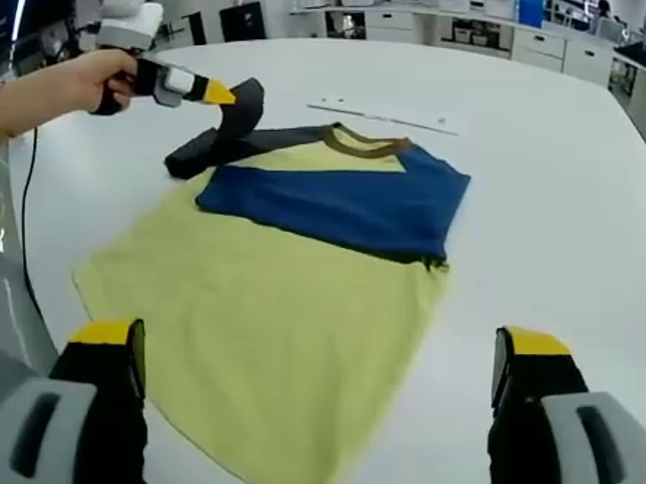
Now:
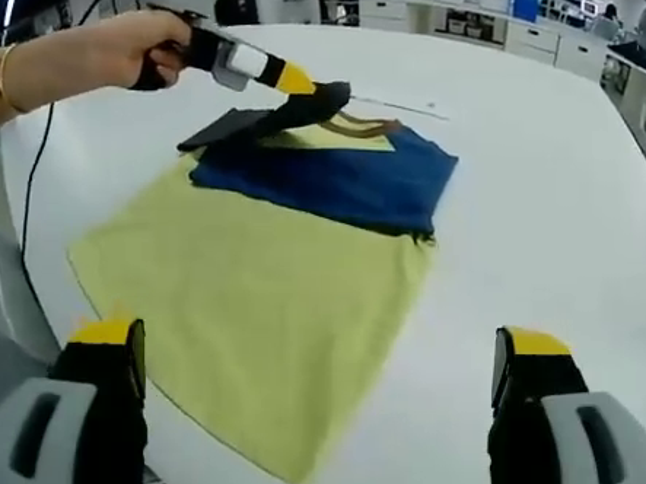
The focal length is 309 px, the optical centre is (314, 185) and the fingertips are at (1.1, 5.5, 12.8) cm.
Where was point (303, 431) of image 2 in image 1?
[312, 459]
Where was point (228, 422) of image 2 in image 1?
[233, 450]
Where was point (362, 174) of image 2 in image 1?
[372, 197]
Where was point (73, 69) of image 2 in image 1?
[52, 98]
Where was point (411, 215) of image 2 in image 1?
[423, 240]
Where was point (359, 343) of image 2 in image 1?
[370, 371]
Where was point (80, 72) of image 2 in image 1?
[58, 100]
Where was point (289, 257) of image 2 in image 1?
[297, 286]
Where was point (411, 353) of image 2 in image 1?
[424, 382]
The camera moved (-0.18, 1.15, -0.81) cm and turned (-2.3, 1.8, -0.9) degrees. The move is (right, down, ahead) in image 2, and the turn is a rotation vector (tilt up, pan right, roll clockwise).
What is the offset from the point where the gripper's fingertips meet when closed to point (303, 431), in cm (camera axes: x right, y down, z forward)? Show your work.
Same point in image 1: (312, 459)
Lens distortion: too large to triangulate
Estimated depth ≈ 15.6 cm
Right of the camera ≈ -0.7 cm
Down from the camera ≈ 16.3 cm
From the fingertips = (right, down, depth) − fingertips = (-0.7, 16.3, 15.6) − (1.1, 5.5, 12.8) = (-1.8, 10.8, 2.8) cm
Between the fingers? no
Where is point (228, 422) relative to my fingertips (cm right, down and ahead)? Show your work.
Same point in image 1: (233, 450)
Lens distortion: too large to triangulate
Estimated depth ≈ 16.1 cm
Right of the camera ≈ -6.0 cm
Down from the camera ≈ 16.4 cm
From the fingertips = (right, down, depth) − fingertips = (-6.0, 16.4, 16.1) − (1.1, 5.5, 12.8) = (-7.1, 10.9, 3.3) cm
Between the fingers? no
